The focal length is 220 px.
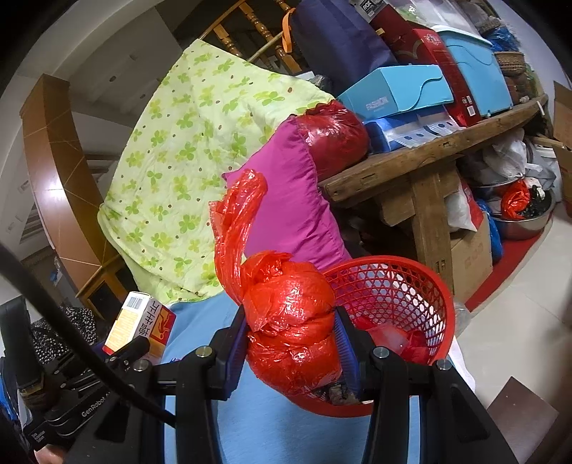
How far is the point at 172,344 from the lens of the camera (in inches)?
27.14

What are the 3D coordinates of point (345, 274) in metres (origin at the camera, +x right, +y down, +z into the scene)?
(0.092, 0.039, 0.350)

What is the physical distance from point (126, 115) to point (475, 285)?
432.7cm

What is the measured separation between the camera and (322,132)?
383 mm

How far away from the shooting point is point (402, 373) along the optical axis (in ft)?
0.198

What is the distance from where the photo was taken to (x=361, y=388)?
6.2 centimetres

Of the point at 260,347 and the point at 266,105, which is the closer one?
the point at 260,347

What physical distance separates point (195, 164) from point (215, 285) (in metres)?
0.646

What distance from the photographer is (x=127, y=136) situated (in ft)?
8.859

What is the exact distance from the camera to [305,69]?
976mm

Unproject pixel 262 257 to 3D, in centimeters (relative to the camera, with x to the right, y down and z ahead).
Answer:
(-1.6, 0.4, 13.4)

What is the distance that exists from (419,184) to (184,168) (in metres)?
1.104

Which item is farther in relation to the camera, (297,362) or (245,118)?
(245,118)

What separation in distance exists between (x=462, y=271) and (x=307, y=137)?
2.238 ft

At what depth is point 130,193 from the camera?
103.9 centimetres

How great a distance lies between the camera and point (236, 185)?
14.2 cm

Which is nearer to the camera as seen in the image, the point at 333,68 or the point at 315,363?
the point at 315,363

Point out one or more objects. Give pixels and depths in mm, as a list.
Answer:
- wooden bench (422, 157): 364 mm
- knotted red plastic bag (289, 314): 106 mm
